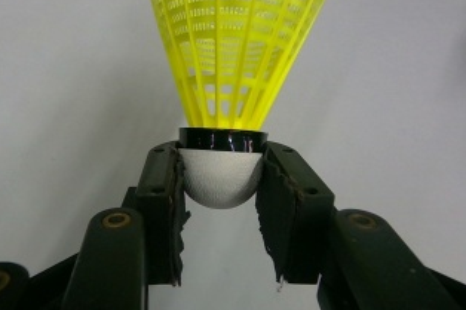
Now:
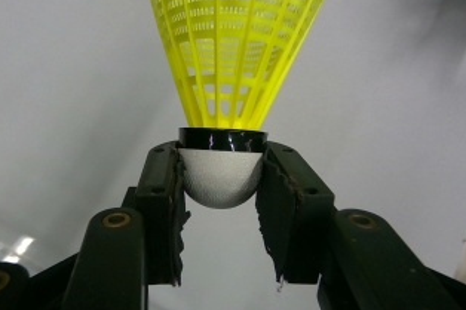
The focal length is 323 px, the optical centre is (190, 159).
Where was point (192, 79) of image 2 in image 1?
moved
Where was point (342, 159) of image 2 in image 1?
out of view
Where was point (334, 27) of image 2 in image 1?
[441, 171]
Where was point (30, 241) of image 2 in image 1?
out of view
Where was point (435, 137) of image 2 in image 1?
out of view
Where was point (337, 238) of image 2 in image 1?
on the gripper
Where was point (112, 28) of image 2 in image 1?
[62, 210]
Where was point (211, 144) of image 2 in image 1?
moved
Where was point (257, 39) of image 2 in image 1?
moved
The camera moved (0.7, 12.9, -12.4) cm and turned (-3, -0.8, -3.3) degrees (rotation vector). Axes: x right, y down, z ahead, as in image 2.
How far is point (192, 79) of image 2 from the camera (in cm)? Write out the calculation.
In image 1: it moved, so can't triangulate
Depth ≈ 9.3 cm
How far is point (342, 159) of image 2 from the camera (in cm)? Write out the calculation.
In image 1: out of view, so can't triangulate
Depth ≈ 27.2 cm
